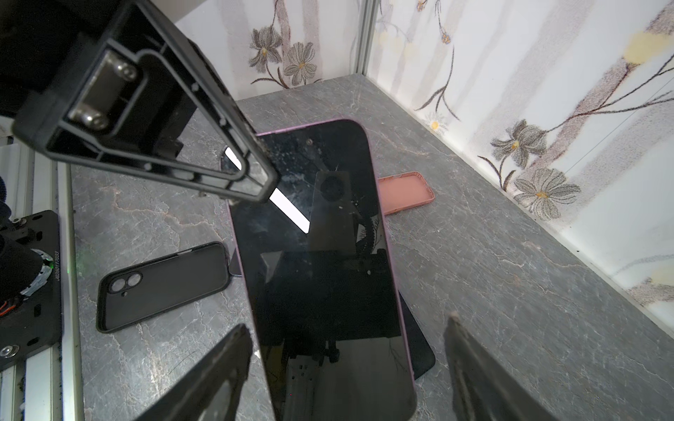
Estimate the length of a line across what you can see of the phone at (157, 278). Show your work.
True size ≈ 7.7 cm
Endpoints: (150, 260), (169, 310)
Apparent size = √((169 − 150)² + (310 − 260)²) = 53 px
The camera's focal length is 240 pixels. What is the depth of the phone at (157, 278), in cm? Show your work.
Depth = focal length × true size ÷ apparent size = 240 × 7.7 ÷ 53 = 34.9 cm
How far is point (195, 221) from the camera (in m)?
0.388
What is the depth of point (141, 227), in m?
0.371
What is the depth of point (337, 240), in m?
0.118
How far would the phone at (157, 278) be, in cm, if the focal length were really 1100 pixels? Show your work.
Depth = focal length × true size ÷ apparent size = 1100 × 7.7 ÷ 53 = 159.8 cm
